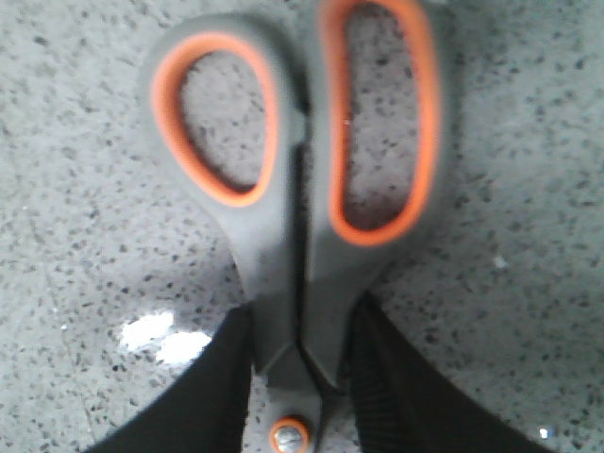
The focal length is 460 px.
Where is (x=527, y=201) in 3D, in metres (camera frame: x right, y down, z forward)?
(0.057, -0.004, 0.120)

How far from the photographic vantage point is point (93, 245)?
13.3cm

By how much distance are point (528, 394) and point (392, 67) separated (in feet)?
0.303

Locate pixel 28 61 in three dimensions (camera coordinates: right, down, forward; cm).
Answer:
(-7.9, -4.4, 13.2)

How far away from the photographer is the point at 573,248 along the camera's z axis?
4.71 inches

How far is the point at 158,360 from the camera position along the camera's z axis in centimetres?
13.2

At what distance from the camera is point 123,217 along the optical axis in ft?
0.431

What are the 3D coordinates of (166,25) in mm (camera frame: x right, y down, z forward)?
(-38, -52, 127)

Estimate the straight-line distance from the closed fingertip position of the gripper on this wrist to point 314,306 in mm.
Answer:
9

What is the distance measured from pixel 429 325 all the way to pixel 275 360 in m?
0.042

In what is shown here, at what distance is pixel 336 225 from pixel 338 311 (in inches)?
0.89

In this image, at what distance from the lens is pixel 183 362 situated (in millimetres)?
132

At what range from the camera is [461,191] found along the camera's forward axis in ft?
0.398

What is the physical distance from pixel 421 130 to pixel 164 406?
84 mm

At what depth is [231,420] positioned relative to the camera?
0.266ft

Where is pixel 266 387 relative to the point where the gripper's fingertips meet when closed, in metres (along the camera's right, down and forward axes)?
(-0.011, 0.014, 0.007)

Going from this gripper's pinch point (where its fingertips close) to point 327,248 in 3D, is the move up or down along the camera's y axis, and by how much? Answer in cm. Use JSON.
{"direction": "up", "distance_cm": 2.4}

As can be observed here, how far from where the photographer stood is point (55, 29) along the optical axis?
13.1cm

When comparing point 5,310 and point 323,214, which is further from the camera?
point 5,310

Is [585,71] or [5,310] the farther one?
[5,310]

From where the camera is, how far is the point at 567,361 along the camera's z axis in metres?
0.121

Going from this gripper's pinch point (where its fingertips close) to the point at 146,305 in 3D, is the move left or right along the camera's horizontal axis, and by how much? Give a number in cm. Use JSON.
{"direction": "left", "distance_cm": 4.6}

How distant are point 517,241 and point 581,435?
0.054 meters
